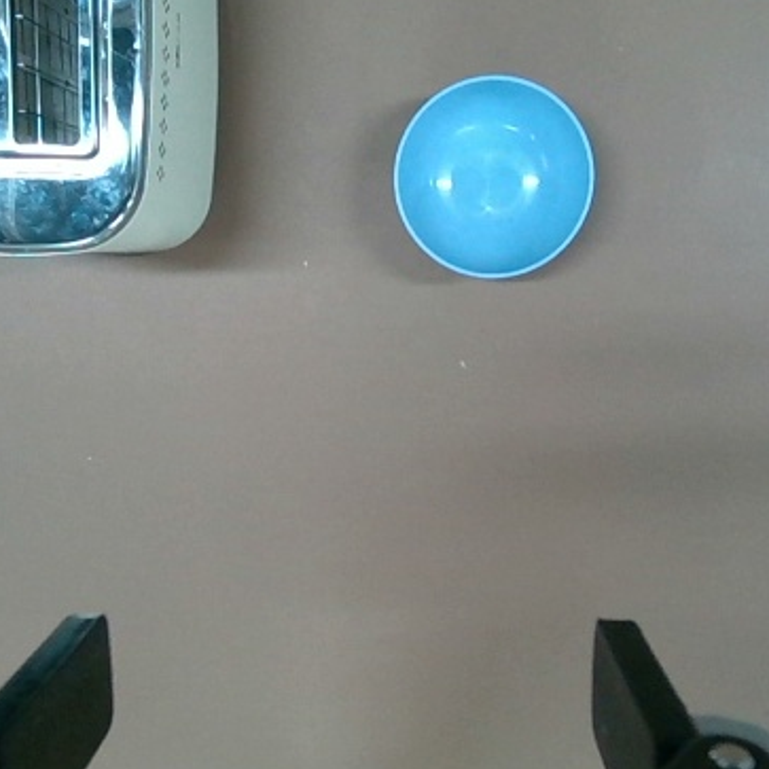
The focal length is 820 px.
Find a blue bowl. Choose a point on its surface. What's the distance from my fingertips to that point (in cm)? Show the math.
Where the fingertips would meet: pixel (351, 669), depth ~ 16.4 cm
Blue bowl: pixel (492, 157), depth ~ 58.4 cm
Ahead = object depth - fingertip depth = 58.4 - 16.4 = 42.0 cm
Right of the fingertips ~ 7.4 cm
Down from the fingertips ~ -20.5 cm
Distance = sqrt(ahead**2 + right**2 + down**2) = sqrt(42.0**2 + 7.4**2 + (-20.5)**2) = 47.3 cm
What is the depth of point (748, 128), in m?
0.596
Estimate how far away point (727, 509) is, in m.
0.633
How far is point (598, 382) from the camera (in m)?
0.623
